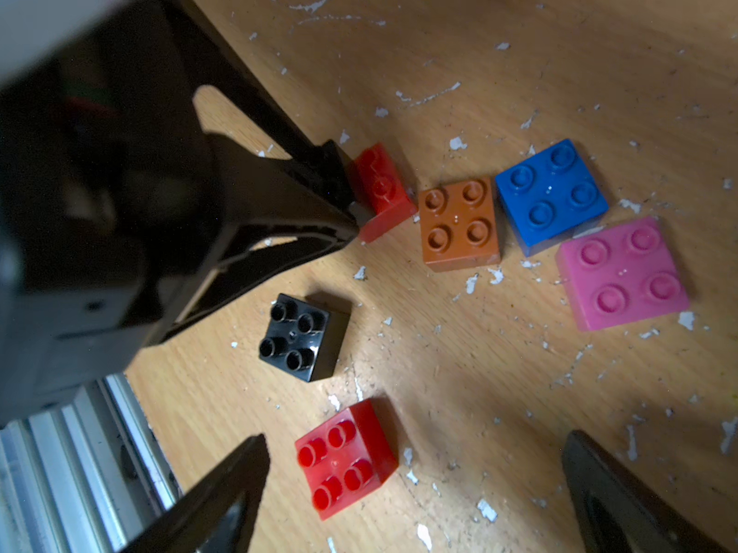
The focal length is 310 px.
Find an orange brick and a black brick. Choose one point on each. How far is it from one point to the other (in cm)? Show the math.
Orange brick: at (458, 220), depth ≈ 12.9 cm
Black brick: at (301, 338), depth ≈ 14.4 cm
Gap across the image ≈ 8.6 cm
Depth gap = 14.4 - 12.9 = 1.5 cm
Total distance = sqrt(gap across the image^2 + depth gap^2) = sqrt(8.6^2 + 1.5^2) = 8.7 cm
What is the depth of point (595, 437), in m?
0.118
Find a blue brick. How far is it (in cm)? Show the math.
Position in the image: (550, 194)
Edges: (529, 158), (567, 231)
Size in the image = sqrt((567 - 529)^2 + (231 - 158)^2) = 82 px
Actual size ≈ 3.1 cm
Depth = focal length * actual size / size in the image = 310 * 3.1 / 82 = 11.7 cm
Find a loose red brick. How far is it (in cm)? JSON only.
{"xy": [344, 459], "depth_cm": 12.7}
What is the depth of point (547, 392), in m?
0.125
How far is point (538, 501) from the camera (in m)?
0.120
